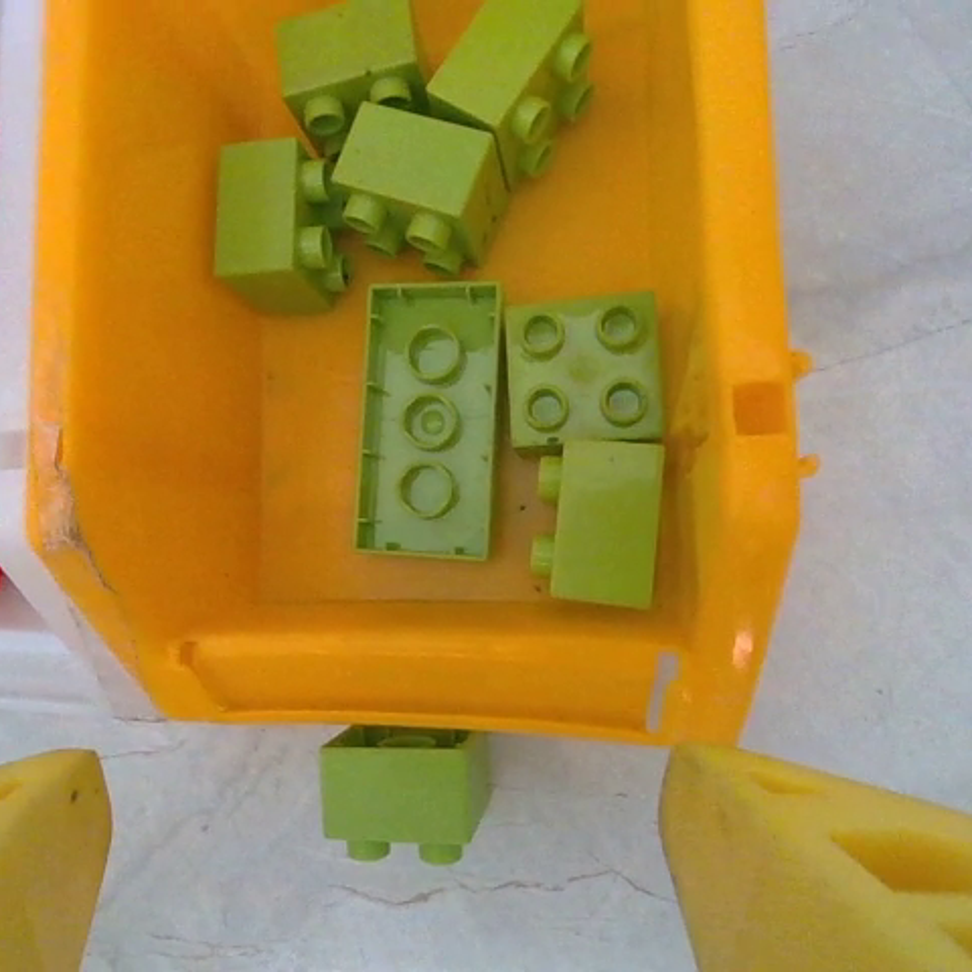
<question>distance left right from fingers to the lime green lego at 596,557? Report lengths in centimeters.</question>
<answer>right 4.2cm</answer>
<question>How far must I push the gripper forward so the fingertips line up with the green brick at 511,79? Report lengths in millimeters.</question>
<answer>roughly 118mm</answer>
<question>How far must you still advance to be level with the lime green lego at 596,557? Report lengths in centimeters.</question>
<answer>roughly 6.3cm</answer>
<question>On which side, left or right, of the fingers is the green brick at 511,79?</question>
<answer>right</answer>
